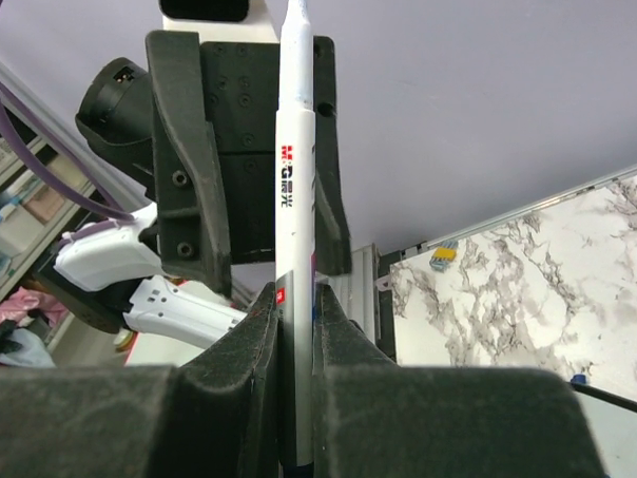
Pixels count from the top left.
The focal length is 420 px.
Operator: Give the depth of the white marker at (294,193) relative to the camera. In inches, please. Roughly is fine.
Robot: Close to 5 inches.
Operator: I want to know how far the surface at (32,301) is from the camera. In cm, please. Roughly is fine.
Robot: About 161 centimetres.
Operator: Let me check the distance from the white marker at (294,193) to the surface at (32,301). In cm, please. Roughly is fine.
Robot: Straight line: 188 centimetres.
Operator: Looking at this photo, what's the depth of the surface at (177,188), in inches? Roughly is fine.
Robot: Maybe 7 inches.
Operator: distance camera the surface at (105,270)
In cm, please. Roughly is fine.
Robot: 43 centimetres.
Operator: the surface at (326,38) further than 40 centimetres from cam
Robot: no
